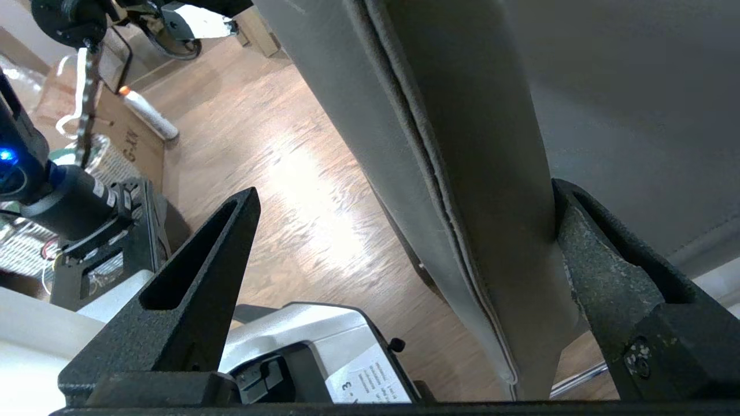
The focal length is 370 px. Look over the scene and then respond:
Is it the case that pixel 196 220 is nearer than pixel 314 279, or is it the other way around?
pixel 314 279

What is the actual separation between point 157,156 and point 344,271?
1.015 metres

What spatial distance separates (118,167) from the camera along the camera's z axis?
3.122 ft

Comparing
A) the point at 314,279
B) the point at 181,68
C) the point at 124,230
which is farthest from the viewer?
the point at 181,68

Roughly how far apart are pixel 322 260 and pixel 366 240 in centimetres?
12.8

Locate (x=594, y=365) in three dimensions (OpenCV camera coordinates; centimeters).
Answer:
(38.3, 26.5, 64.1)

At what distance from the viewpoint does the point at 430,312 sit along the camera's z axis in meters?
0.792

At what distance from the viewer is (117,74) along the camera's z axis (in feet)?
7.167

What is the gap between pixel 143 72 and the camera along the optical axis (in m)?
2.141

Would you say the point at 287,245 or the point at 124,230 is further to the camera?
the point at 287,245

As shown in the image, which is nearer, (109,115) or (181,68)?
(109,115)

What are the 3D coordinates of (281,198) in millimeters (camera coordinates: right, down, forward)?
(-284, -42, 1173)

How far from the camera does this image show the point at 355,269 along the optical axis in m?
0.926

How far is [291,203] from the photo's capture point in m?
1.145

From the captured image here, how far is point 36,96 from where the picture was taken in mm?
1155

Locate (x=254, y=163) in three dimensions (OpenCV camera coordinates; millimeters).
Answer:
(-411, -170, 1305)

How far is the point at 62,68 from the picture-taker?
124.8 centimetres

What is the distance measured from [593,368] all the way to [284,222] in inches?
32.78

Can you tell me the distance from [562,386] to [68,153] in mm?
1291

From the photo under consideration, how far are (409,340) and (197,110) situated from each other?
4.607ft

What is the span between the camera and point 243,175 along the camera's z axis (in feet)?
4.190

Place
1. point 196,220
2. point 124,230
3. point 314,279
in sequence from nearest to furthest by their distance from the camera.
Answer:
point 124,230, point 314,279, point 196,220

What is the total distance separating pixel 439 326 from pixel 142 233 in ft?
1.843
